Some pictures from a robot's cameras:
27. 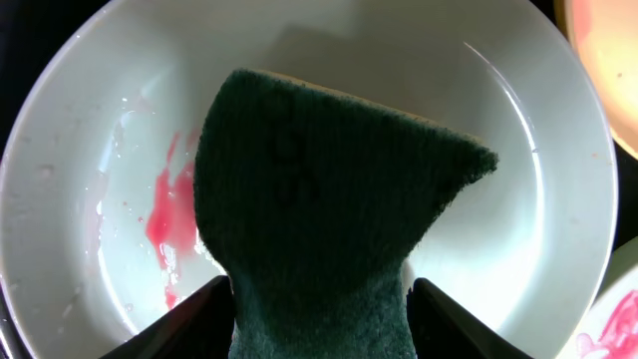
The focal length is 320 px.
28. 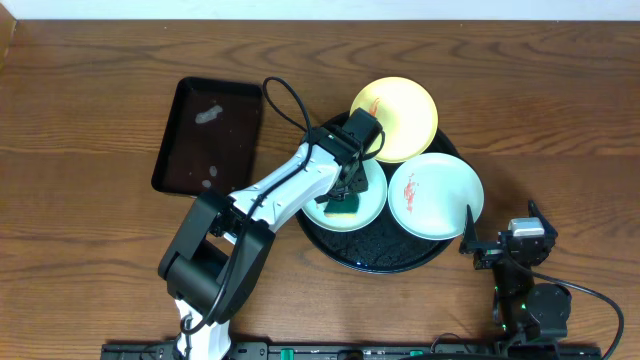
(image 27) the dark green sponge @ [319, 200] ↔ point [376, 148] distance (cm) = 2
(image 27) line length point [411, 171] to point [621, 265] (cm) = 11
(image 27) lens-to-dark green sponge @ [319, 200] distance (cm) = 8
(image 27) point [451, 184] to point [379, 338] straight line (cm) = 5
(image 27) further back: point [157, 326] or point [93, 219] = point [93, 219]
